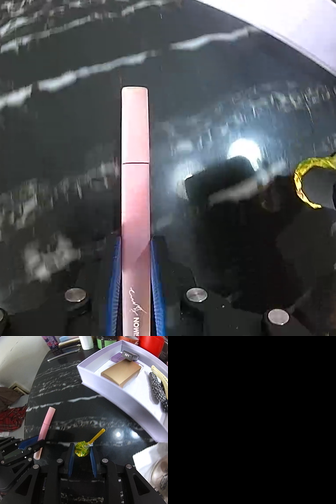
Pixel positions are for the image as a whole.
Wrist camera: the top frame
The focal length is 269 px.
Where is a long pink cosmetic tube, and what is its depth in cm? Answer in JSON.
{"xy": [134, 183], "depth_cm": 12.4}
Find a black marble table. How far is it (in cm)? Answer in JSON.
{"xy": [68, 22], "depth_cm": 15.2}
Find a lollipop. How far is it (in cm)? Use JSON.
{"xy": [310, 163], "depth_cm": 11.4}
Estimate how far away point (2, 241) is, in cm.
12.5
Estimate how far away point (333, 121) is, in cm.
15.8
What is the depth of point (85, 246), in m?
0.13
